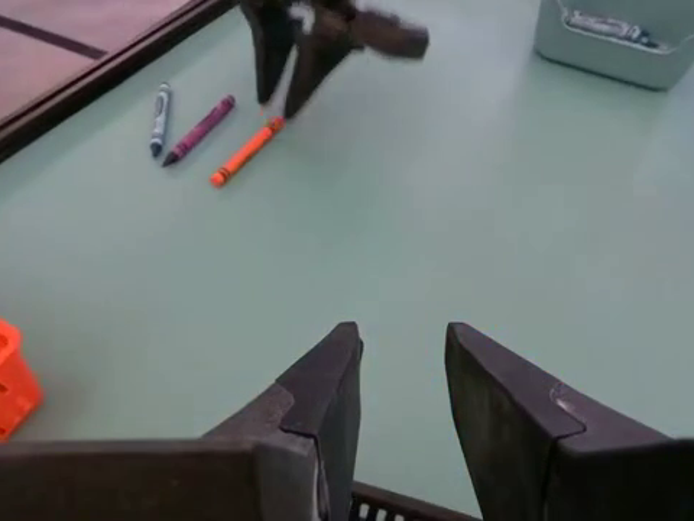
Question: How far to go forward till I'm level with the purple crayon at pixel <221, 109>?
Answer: about 28.2 centimetres

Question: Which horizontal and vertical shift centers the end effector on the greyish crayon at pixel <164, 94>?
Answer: 16.6 centimetres to the left, then 5.6 centimetres up

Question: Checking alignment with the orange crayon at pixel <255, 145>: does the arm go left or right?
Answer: left

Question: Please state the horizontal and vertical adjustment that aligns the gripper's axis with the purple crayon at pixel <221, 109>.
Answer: 11.8 centimetres to the left, then 4.5 centimetres up

